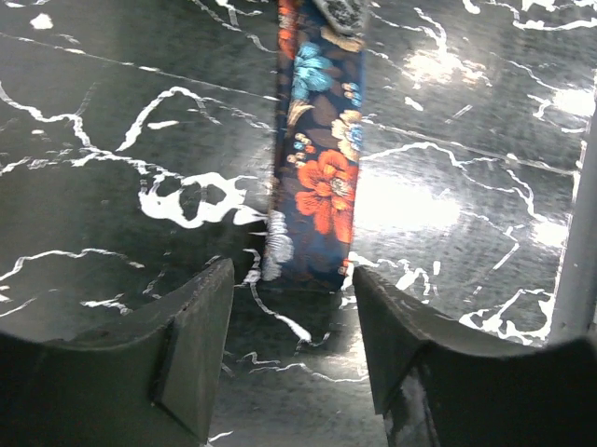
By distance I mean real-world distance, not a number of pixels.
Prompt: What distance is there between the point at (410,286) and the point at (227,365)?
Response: 92 mm

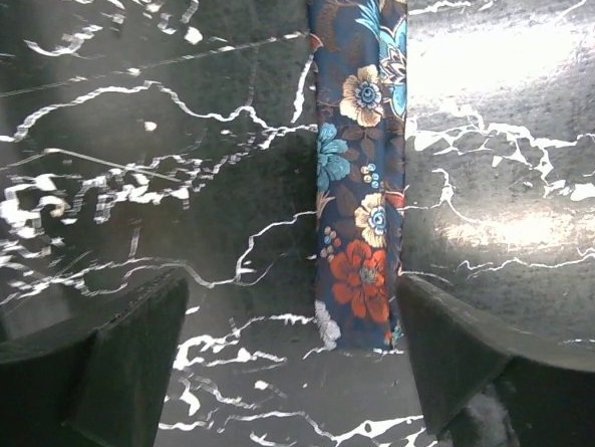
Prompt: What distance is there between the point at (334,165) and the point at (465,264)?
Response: 82 mm

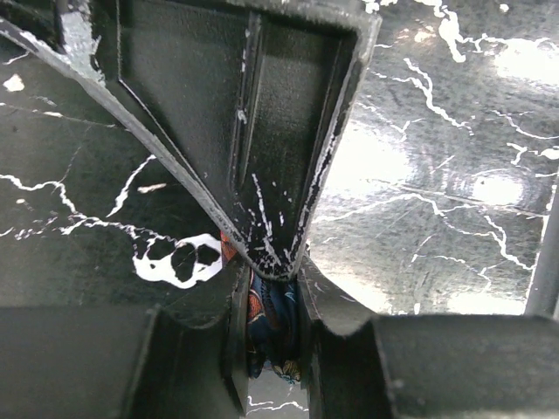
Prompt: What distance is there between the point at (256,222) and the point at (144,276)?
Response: 75 mm

